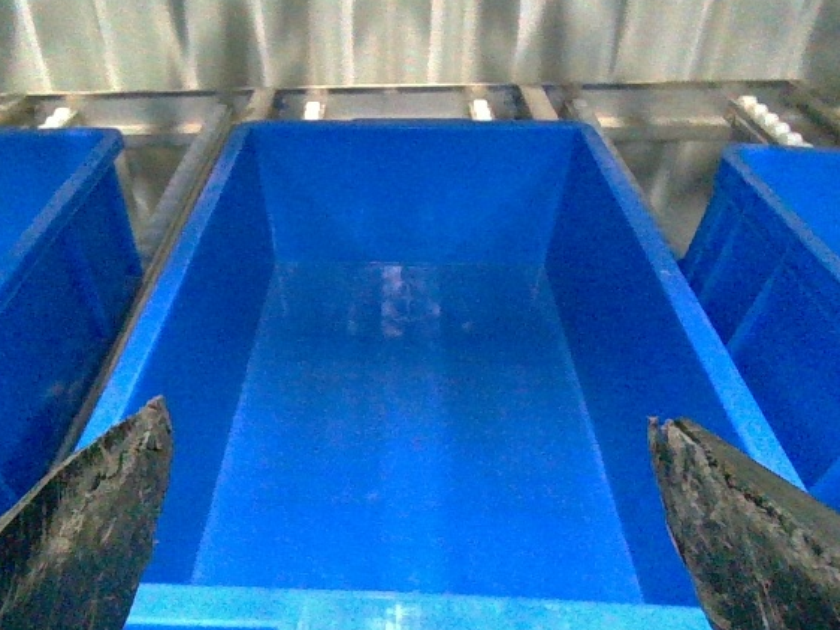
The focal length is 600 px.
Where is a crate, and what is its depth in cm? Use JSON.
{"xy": [413, 337], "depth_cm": 62.6}
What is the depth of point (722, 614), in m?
0.082
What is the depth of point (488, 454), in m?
0.504
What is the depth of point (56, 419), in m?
0.486
